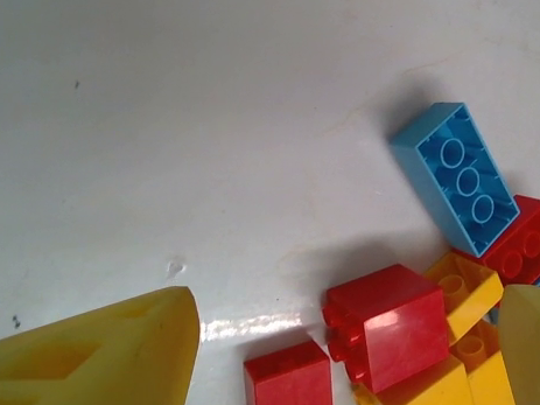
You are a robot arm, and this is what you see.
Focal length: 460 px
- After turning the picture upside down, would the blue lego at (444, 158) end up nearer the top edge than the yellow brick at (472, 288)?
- No.
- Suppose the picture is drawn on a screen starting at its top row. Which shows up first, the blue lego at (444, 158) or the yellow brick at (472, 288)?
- The blue lego.
